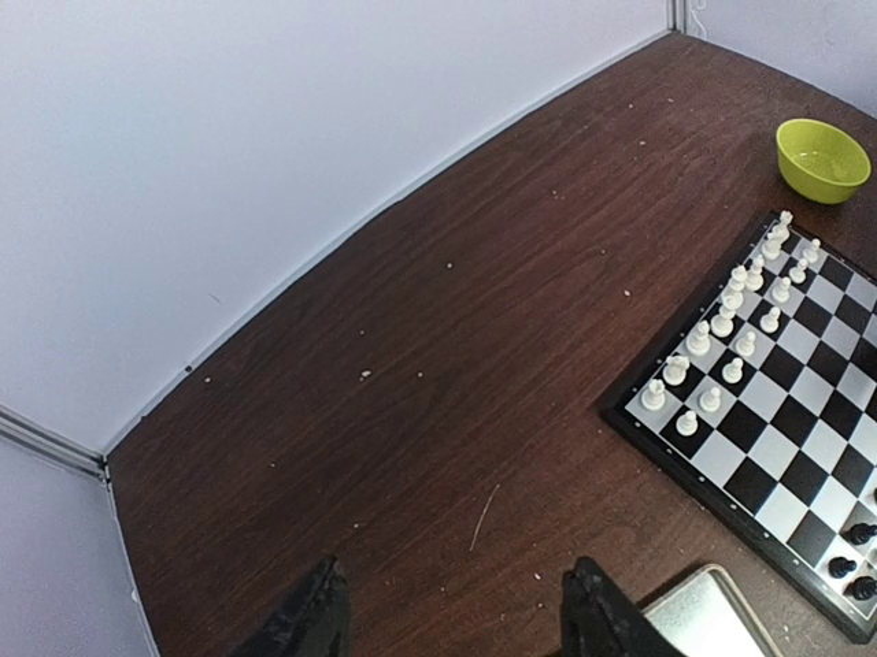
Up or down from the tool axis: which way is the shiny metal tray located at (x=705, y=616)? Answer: Move down.
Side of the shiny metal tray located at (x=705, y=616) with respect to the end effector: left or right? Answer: Confirmed: right.
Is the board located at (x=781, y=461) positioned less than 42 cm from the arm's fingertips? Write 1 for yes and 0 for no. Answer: 1
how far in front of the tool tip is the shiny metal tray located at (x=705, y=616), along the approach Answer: About 8.5 cm, forward only.
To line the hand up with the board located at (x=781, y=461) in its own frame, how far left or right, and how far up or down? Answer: Move 23.8 cm to the right and 10.4 cm down.
